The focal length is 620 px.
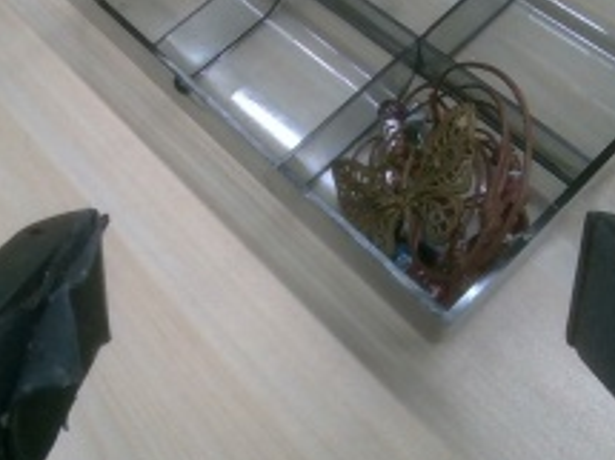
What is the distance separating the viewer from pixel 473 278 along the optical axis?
0.515 ft

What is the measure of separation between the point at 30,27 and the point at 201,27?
7.0 centimetres

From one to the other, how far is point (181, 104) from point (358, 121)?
0.06 meters

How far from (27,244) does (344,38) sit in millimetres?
152

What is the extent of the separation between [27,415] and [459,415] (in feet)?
0.40

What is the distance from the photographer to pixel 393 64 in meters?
0.18

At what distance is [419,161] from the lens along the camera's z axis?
173mm

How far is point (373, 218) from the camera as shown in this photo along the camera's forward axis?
17.6 centimetres

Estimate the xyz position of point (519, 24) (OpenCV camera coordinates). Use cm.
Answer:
(7.0, -6.8, 20.5)

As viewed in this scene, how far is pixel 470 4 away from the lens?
0.19m

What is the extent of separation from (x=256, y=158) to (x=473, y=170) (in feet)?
0.22

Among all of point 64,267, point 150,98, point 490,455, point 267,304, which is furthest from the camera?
point 150,98

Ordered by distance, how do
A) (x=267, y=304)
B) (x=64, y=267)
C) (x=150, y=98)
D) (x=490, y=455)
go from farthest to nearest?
1. (x=150, y=98)
2. (x=267, y=304)
3. (x=490, y=455)
4. (x=64, y=267)

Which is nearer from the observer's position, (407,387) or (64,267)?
(64,267)

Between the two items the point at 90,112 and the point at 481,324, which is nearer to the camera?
the point at 481,324

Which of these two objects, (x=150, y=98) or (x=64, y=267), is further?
(x=150, y=98)

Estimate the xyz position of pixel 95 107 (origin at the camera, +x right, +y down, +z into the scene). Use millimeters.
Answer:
(-75, -43, 215)

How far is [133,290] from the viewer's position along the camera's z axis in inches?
7.43

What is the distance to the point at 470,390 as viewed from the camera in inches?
6.62

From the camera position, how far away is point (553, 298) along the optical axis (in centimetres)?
17.4

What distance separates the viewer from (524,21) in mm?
206

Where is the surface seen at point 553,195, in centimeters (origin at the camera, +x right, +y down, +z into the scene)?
(7.1, -1.0, 18.3)

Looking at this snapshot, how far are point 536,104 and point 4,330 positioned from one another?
17.2 centimetres
